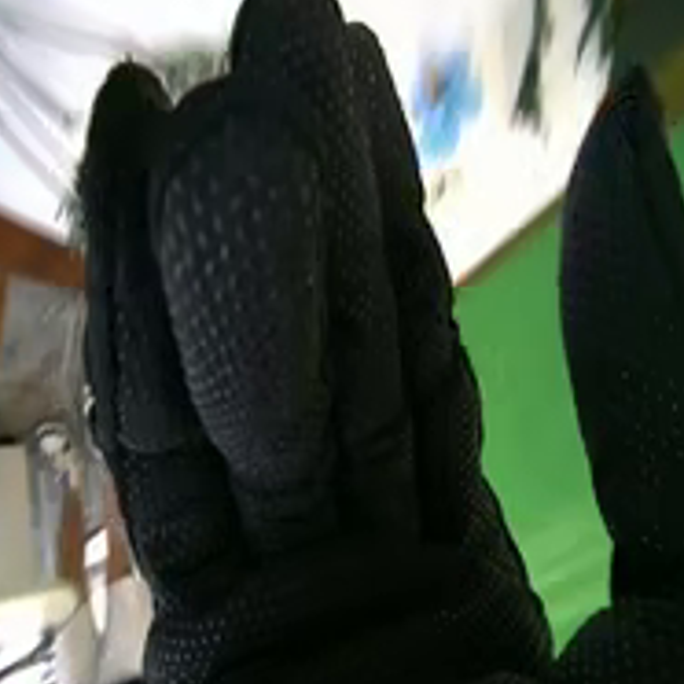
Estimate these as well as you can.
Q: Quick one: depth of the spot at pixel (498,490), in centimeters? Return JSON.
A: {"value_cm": 126.3}
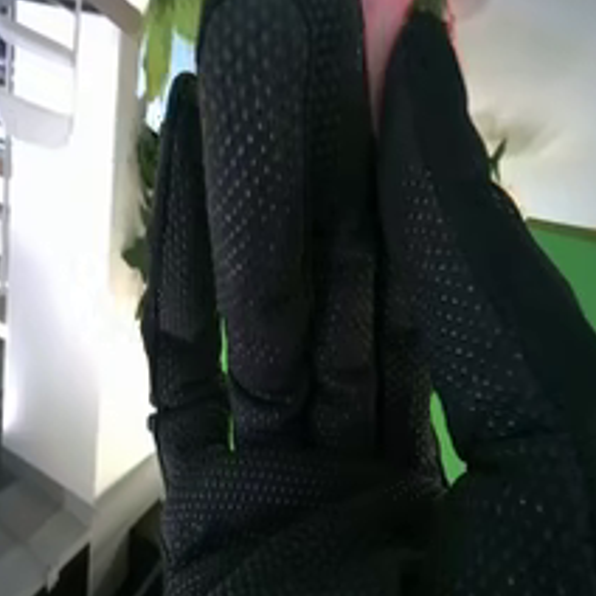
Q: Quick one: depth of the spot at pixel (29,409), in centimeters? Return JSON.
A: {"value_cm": 272.9}
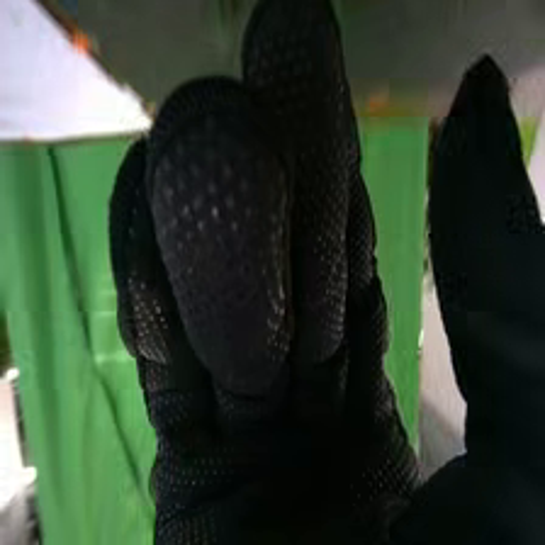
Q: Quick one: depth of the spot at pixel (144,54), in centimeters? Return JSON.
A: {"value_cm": 20.0}
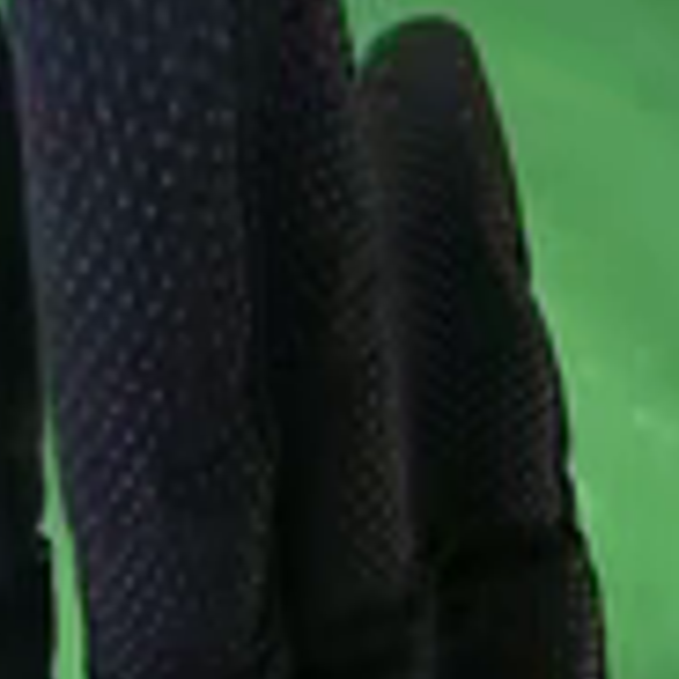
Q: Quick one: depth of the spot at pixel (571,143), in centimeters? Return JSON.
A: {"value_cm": 122.1}
